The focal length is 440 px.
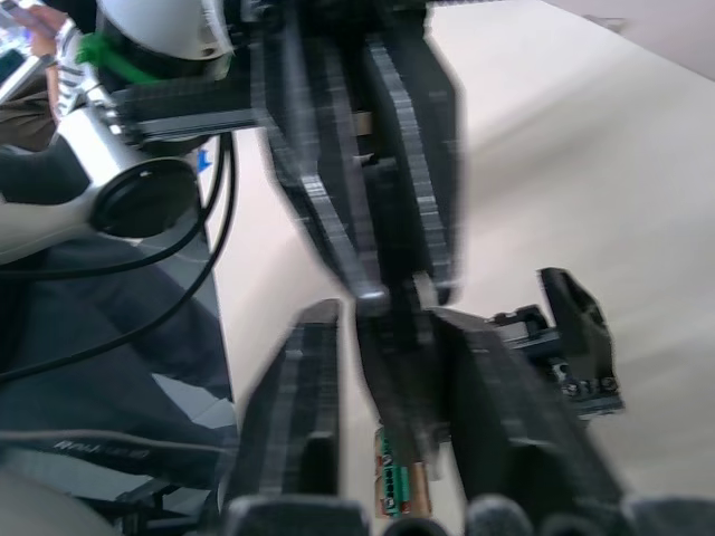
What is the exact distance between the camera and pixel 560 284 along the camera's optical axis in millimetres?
138

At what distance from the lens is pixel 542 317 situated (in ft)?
0.603

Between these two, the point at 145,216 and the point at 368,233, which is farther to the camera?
the point at 145,216

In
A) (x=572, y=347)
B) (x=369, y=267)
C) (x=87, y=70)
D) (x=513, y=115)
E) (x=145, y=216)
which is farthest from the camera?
(x=513, y=115)

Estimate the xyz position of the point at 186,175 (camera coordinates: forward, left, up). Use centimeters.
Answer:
(25.7, 10.4, 5.6)

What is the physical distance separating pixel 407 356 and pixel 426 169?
0.112 ft

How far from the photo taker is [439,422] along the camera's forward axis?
0.272 feet

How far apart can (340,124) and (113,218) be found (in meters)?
0.214

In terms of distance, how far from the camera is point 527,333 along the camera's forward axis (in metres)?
0.182

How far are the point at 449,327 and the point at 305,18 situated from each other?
70mm

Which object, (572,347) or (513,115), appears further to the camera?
(513,115)

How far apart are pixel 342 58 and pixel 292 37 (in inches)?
0.43

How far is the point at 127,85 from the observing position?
0.187 m

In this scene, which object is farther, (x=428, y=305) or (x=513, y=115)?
(x=513, y=115)

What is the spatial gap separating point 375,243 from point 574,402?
5.15 inches

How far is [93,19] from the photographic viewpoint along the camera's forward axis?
0.190m

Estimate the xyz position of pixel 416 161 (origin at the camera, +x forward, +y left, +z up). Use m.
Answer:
(0.079, -0.010, 0.020)

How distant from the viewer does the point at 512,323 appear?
18.6 cm

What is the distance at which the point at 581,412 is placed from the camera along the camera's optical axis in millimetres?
167

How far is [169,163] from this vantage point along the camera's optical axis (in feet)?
0.799

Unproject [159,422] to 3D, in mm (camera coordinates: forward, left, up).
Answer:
(738, 342, -257)

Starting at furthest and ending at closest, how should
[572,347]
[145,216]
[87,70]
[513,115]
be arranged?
[513,115] > [145,216] > [87,70] > [572,347]

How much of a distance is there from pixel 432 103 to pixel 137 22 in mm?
153
